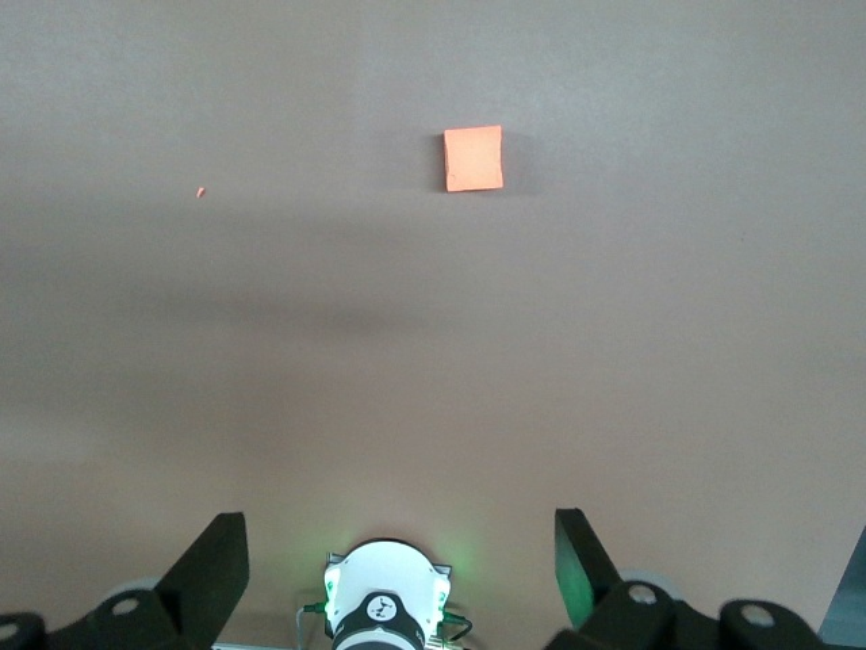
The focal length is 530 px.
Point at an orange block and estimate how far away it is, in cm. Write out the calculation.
Pixel: (474, 159)
Edges: (472, 127), (475, 190)
Size in the image = √((475 - 472)² + (190 - 127)²) = 63 px
Real size ≈ 6.3 cm
Distance from the camera = focal length × real size / size in the image = 530 × 6.3 / 63 = 53.0 cm
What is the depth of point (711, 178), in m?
0.603
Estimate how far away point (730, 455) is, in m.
0.719
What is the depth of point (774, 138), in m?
0.586
